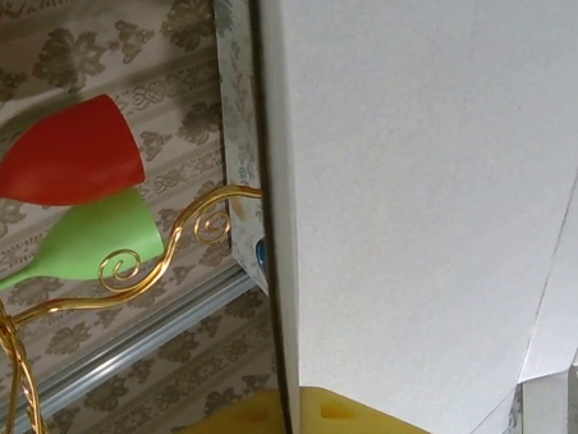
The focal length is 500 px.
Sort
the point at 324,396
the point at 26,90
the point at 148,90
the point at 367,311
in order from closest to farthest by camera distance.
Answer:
the point at 324,396, the point at 367,311, the point at 26,90, the point at 148,90

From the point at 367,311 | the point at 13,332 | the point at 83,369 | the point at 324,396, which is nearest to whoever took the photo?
the point at 324,396

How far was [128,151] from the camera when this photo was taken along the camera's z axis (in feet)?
1.344

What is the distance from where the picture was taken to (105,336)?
0.798m

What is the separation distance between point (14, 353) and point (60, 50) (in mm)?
292

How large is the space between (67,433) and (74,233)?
1.517 ft

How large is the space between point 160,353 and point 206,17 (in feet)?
1.807

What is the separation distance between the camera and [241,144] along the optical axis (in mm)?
643

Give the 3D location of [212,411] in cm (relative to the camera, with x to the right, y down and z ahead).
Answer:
(-12.1, 30.8, 78.3)

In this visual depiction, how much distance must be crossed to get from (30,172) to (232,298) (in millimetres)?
566

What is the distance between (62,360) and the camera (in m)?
0.764

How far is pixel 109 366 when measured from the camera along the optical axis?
0.802m

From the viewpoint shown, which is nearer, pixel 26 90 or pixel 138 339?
pixel 26 90

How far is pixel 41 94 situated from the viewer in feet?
1.609

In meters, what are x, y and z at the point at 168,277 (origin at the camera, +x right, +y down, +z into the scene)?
(-0.199, 0.099, 0.819)

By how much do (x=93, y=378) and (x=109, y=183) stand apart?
501 mm

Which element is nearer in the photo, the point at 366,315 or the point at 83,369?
the point at 366,315

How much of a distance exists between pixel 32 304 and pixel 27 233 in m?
0.124

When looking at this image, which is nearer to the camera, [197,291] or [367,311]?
[367,311]

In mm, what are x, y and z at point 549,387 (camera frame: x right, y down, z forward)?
(108, 70, 204)

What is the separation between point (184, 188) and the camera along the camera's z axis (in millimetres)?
714

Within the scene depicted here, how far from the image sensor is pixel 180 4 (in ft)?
1.736

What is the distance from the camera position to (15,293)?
626mm
